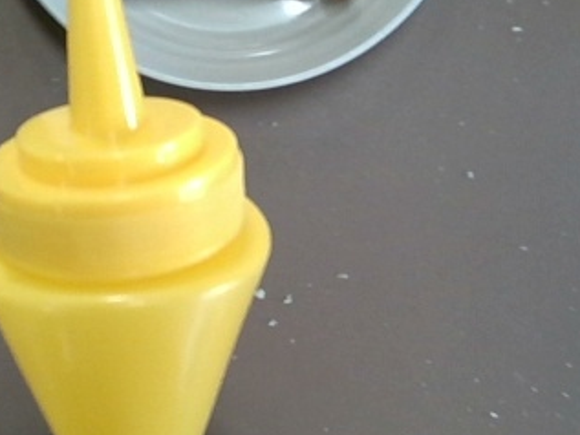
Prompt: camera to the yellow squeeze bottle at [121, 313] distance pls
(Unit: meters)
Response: About 0.093 meters

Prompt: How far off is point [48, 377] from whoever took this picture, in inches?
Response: About 3.9 inches

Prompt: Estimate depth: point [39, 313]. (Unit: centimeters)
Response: About 9.3 centimeters

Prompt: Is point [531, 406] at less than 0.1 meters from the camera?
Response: No

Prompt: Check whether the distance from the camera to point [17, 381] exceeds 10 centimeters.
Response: Yes

